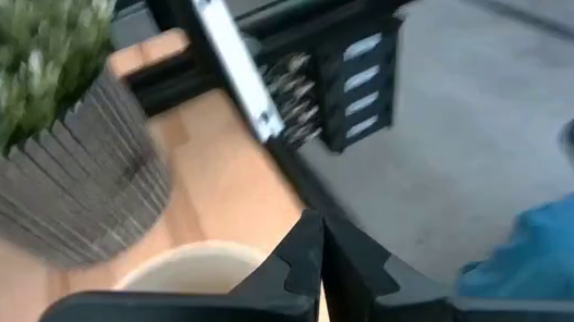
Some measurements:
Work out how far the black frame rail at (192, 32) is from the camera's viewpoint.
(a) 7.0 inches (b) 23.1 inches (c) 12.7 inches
(c) 12.7 inches
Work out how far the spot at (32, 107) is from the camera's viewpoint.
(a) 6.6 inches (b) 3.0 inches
(a) 6.6 inches
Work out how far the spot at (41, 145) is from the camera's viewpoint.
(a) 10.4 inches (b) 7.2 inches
(b) 7.2 inches
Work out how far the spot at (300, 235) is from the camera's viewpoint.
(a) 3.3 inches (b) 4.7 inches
(a) 3.3 inches
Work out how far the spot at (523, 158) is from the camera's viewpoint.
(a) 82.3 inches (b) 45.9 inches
(b) 45.9 inches
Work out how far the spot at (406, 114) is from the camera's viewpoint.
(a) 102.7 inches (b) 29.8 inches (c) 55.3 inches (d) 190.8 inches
(c) 55.3 inches
